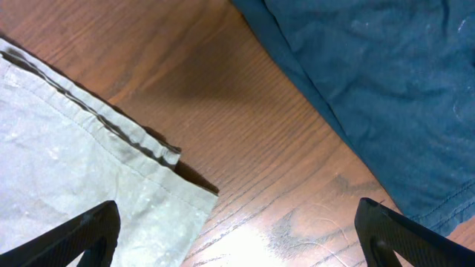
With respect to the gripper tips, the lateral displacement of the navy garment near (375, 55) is 13.3 cm to the right.
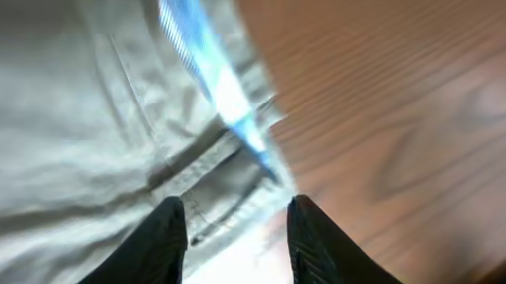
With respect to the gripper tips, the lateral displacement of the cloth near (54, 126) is 8.8 cm to the left.
